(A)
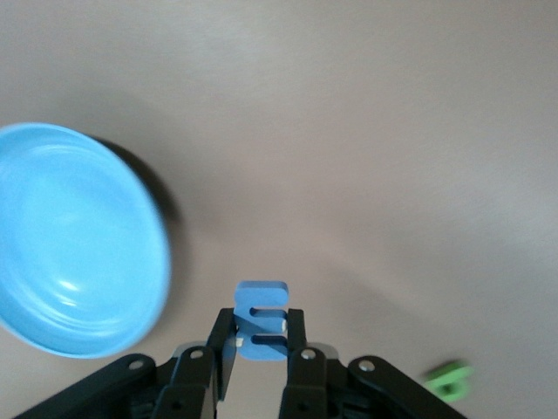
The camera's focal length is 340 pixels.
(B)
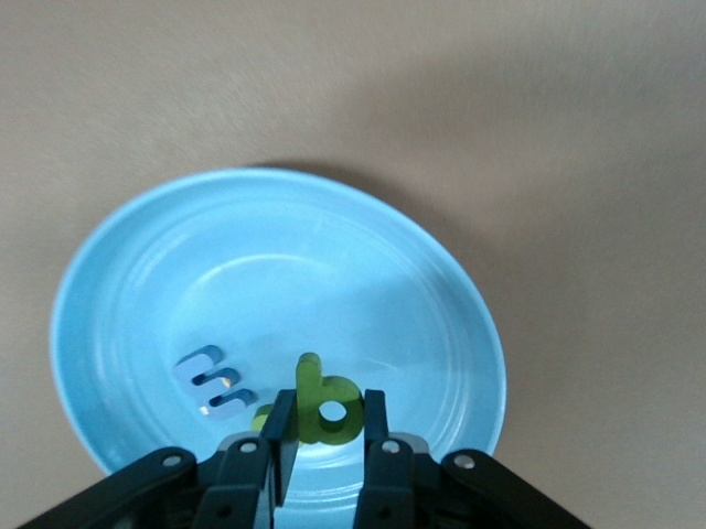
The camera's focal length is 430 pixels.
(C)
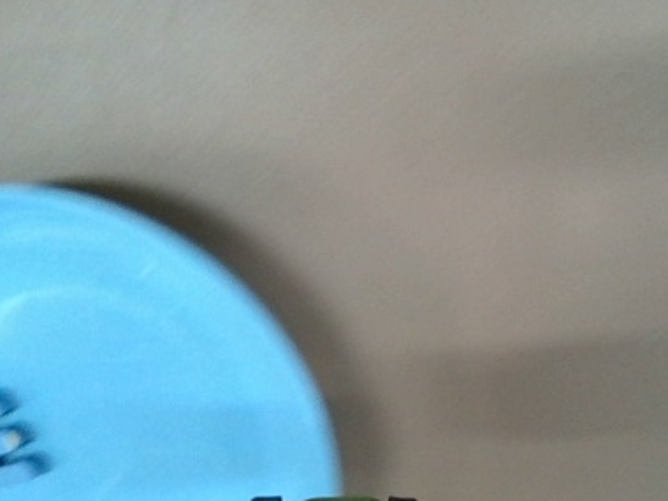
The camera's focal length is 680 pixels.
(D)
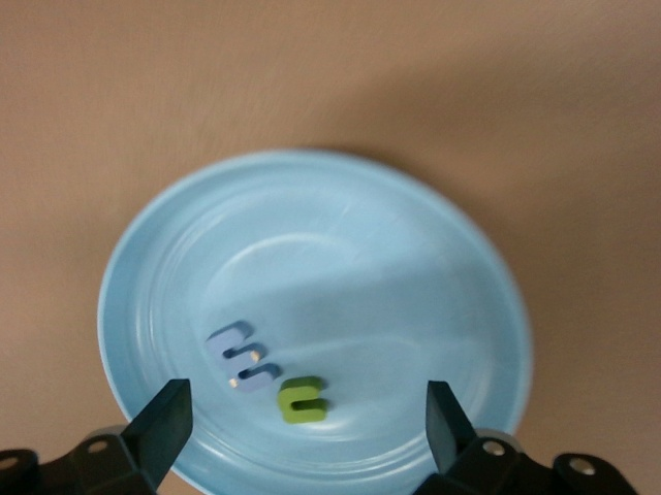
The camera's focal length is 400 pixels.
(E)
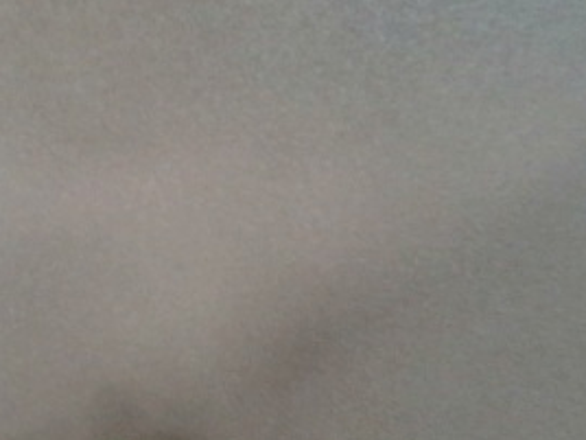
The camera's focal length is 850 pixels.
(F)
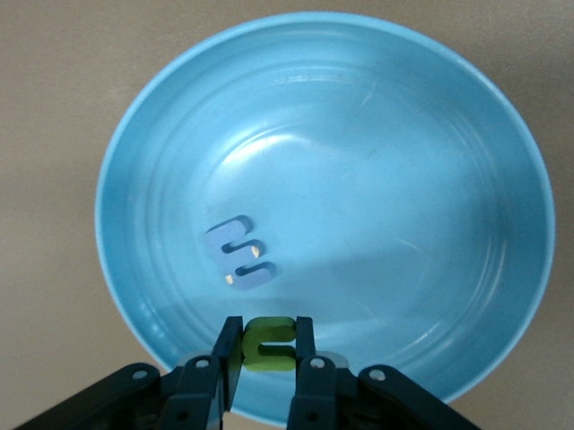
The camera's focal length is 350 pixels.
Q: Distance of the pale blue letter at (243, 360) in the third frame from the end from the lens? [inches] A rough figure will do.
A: 8 inches
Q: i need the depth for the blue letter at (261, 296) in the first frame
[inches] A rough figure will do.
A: 6 inches
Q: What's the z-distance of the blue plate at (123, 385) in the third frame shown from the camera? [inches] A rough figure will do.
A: 10 inches
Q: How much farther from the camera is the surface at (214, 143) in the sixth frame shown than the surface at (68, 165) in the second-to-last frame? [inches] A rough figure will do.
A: 1 inch
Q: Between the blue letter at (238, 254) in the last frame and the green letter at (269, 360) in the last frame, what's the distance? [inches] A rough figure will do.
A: 2 inches
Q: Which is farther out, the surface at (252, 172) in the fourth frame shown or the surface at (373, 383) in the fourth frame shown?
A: the surface at (373, 383) in the fourth frame shown
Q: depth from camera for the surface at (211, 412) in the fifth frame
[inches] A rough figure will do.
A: 6 inches
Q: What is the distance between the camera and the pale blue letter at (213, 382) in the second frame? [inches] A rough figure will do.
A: 8 inches
